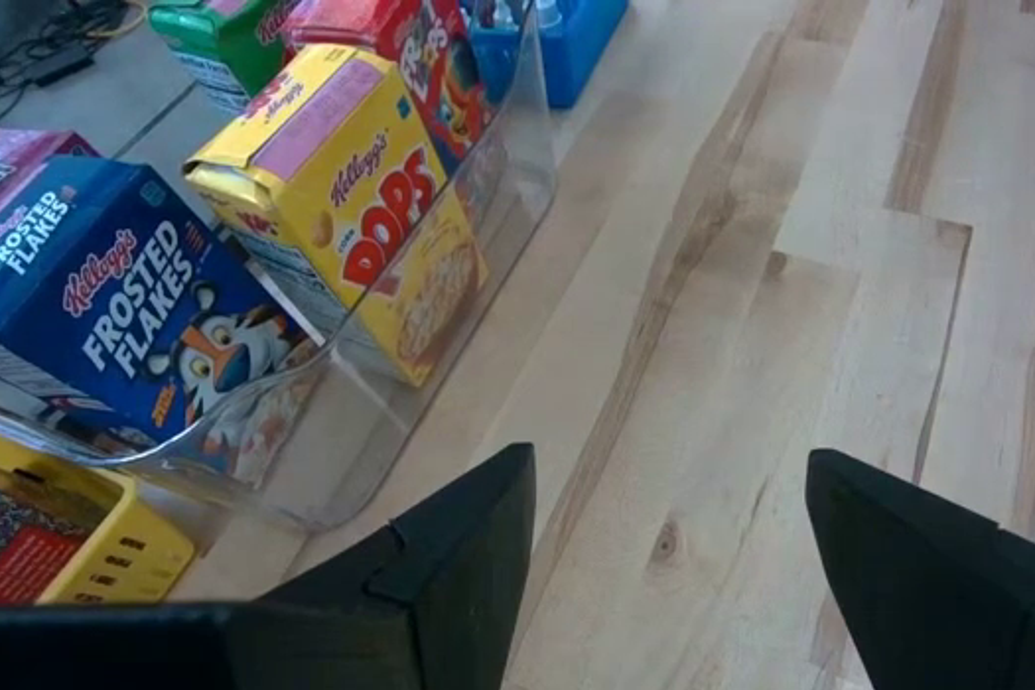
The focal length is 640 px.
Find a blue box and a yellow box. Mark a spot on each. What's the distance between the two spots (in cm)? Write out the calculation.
Blue box: pixel (133, 324), depth ≈ 21.3 cm
Yellow box: pixel (318, 176), depth ≈ 20.7 cm
Gap in the image plane ≈ 8.1 cm
Depth gap = 21.3 − 20.7 = 0.6 cm
Distance = √(gap in the image plane² + depth gap²) = √(8.1² + 0.6²) = 8.1 cm
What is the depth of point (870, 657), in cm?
8.6
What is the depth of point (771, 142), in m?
0.36
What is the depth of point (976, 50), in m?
0.38
